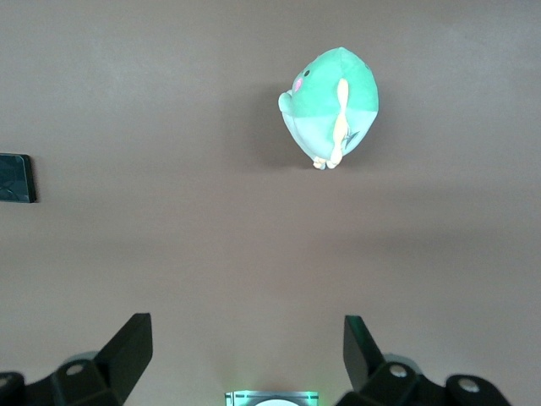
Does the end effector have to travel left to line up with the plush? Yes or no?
no
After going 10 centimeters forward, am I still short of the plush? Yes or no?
yes
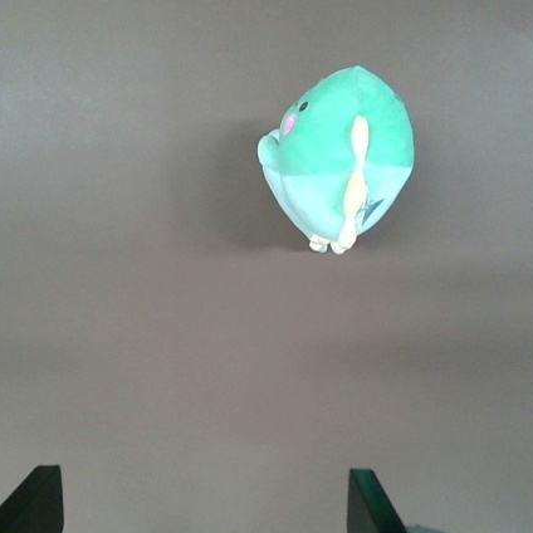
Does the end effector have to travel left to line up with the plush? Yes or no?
no
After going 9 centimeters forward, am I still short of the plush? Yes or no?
yes
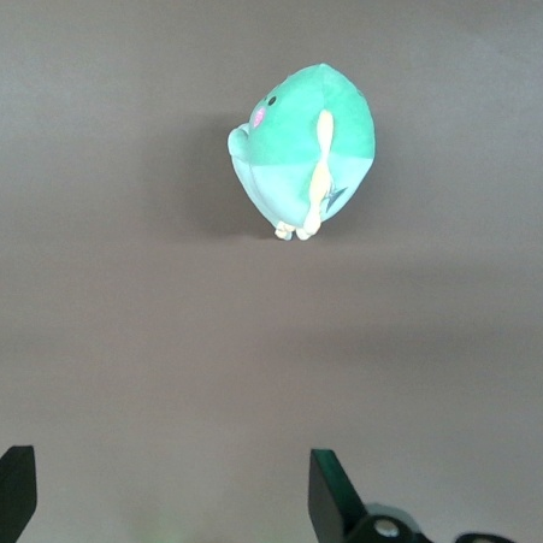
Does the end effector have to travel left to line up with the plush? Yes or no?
no
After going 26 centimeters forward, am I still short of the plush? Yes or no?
no
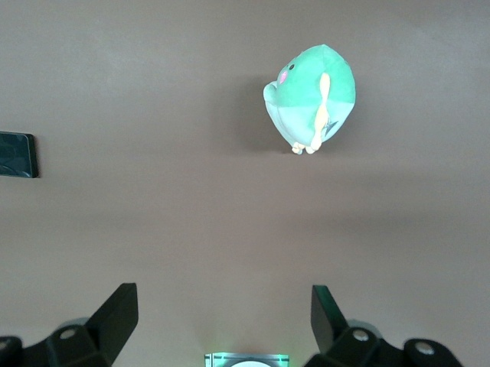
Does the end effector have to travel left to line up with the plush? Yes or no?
no
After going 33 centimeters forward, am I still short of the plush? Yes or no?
no
